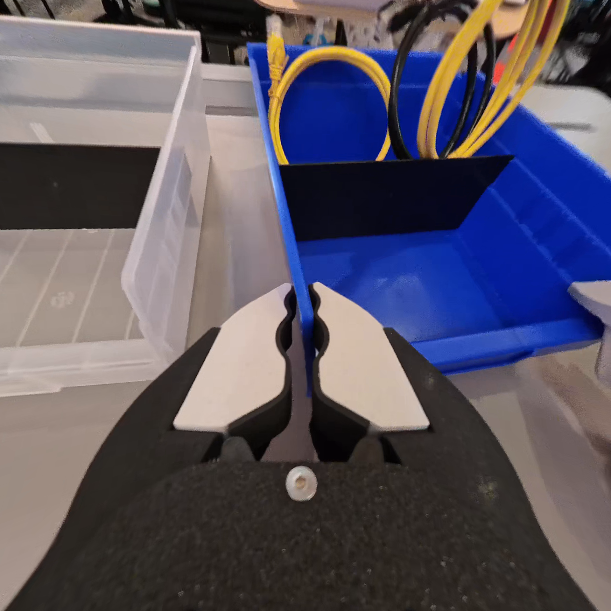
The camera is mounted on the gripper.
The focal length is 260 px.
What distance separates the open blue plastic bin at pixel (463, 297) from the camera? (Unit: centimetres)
The open blue plastic bin at pixel (463, 297) sits about 23.1cm away.
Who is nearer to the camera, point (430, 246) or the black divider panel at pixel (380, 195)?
It looks like the black divider panel at pixel (380, 195) is nearer.
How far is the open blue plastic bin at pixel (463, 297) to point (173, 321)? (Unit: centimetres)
Looks like 23.5cm.
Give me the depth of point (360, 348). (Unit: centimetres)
The depth is 8.6cm.
